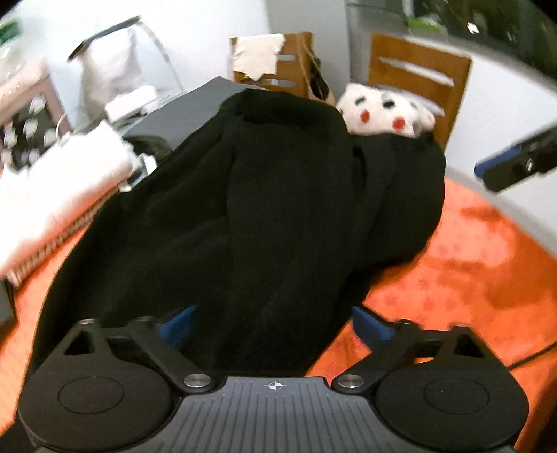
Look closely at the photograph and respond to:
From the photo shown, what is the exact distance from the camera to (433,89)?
0.64 metres

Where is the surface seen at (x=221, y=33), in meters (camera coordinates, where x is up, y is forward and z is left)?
(0.985, 0.921, 0.256)

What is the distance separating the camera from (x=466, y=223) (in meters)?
0.23

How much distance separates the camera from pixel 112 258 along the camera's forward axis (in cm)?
21.1

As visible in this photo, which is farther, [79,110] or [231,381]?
[79,110]

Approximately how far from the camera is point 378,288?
197 millimetres

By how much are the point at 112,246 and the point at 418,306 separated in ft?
0.91

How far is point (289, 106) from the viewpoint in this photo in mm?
287

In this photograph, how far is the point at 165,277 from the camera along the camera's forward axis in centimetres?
19.7

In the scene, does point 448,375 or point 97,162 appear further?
point 97,162

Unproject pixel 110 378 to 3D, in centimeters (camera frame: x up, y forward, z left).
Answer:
(-3.6, 5.2, 4.4)

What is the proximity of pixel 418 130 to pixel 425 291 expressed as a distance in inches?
27.97

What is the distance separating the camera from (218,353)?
160mm

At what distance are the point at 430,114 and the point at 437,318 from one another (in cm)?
80.1

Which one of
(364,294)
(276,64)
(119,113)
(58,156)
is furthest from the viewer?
(276,64)

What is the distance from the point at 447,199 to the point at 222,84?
49.6 centimetres

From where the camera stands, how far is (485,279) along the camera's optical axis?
18.2 centimetres

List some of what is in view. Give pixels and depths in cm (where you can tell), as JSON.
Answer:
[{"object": "orange table cover", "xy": [469, 261], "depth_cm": 19.7}, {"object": "black garment", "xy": [278, 181]}]
